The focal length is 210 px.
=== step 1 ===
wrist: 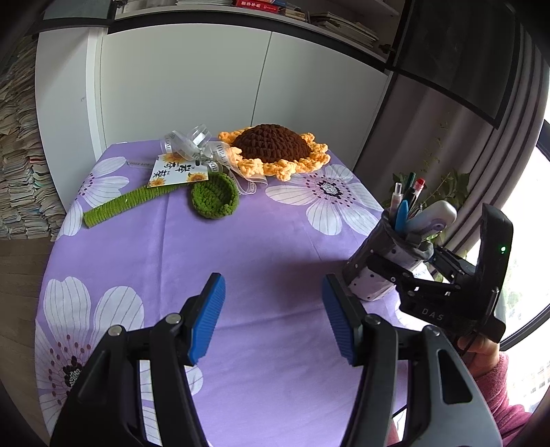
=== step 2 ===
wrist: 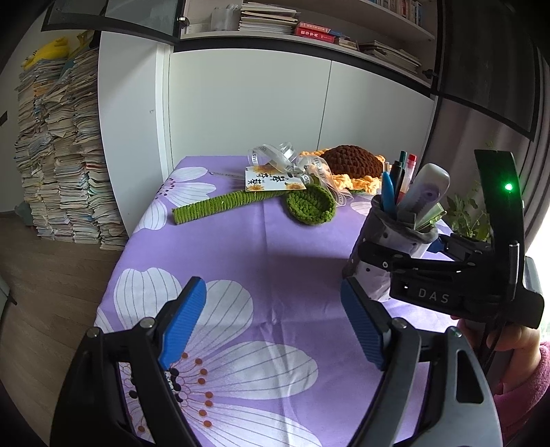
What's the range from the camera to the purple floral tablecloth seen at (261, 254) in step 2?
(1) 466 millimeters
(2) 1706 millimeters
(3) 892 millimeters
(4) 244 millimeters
4
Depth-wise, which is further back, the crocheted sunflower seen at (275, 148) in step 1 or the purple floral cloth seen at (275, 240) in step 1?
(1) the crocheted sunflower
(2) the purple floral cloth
1
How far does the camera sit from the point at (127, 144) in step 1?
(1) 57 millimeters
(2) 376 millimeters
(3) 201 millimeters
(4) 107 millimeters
2
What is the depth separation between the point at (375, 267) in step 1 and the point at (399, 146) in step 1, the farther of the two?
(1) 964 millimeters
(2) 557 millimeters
2
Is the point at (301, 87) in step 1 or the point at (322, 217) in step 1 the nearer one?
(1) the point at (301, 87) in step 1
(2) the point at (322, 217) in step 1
2
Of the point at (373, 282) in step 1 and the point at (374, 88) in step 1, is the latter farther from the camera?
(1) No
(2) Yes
2
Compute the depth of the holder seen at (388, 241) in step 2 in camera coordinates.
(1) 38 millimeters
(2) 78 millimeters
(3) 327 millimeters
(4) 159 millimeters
4
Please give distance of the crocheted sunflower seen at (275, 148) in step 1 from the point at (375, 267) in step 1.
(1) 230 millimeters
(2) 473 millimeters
1
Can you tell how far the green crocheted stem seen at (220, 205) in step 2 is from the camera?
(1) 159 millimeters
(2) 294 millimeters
2
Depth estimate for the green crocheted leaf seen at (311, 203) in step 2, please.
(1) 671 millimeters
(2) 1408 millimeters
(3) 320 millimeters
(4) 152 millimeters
3
